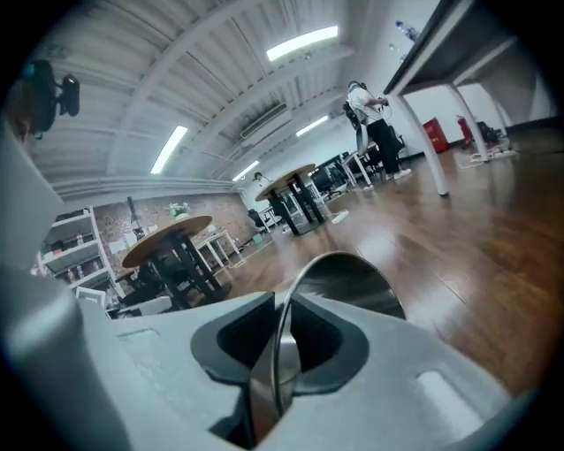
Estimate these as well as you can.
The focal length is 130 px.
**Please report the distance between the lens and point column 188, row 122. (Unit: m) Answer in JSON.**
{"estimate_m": 2.016}

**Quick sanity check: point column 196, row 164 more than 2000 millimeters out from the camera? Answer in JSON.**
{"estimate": true}

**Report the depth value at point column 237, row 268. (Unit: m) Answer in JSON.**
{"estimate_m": 1.925}

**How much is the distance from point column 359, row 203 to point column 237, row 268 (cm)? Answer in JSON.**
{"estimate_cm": 195.9}

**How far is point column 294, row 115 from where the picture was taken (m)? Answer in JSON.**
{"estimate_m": 3.494}

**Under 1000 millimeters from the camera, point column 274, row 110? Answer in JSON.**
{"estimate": false}

